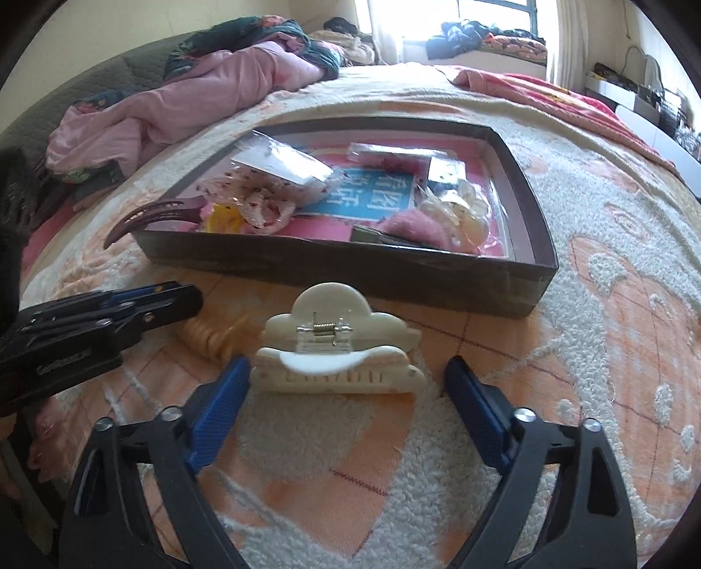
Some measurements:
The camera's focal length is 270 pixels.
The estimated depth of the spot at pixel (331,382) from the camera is 0.102 m.
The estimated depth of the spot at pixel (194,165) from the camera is 0.386 m.
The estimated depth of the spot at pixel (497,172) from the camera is 0.204 m.
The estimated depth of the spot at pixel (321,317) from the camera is 0.099 m.
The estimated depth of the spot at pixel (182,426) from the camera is 0.063 m.
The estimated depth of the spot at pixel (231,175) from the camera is 0.169 m.
